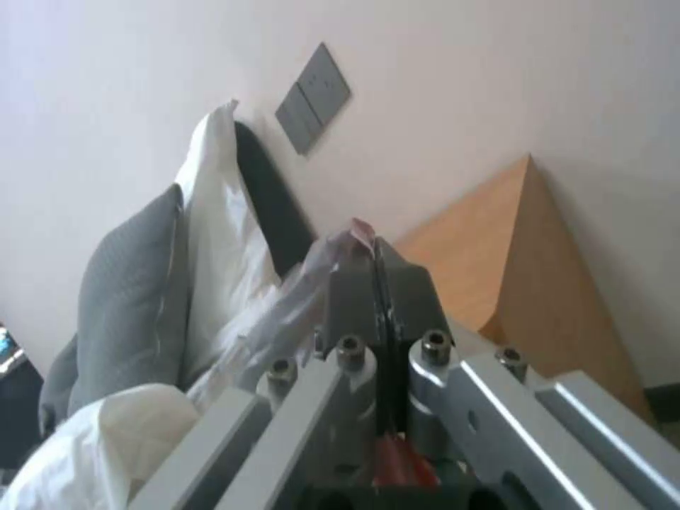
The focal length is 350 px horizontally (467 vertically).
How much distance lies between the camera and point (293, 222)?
836mm

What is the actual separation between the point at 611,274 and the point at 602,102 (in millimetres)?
216

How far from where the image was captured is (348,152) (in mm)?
712

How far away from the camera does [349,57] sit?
63.4 centimetres

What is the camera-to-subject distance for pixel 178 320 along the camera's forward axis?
69.7cm

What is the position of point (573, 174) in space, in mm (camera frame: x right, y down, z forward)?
(361, -93, 530)

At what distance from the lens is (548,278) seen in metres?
0.436

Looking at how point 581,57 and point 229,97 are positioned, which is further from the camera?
point 229,97

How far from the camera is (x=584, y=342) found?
45.7cm

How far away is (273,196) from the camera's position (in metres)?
0.825

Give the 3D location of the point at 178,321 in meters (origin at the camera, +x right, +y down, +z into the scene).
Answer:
(-0.332, 0.102, 0.697)

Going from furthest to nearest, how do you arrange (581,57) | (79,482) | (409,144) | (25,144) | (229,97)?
(25,144) > (229,97) > (409,144) > (581,57) > (79,482)

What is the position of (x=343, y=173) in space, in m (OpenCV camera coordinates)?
(0.005, -0.130, 0.738)

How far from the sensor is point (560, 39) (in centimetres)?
47.5

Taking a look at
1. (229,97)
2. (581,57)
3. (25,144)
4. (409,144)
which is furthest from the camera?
(25,144)

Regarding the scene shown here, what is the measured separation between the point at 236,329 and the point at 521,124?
0.579 meters

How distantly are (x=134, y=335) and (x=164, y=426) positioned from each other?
0.777ft

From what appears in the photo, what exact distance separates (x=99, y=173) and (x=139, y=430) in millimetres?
1077

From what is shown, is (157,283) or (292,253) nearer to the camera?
(157,283)

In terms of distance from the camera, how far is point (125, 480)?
0.371 meters

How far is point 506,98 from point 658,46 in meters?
0.176

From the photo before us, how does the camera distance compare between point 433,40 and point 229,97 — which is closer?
point 433,40

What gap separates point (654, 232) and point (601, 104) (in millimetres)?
170
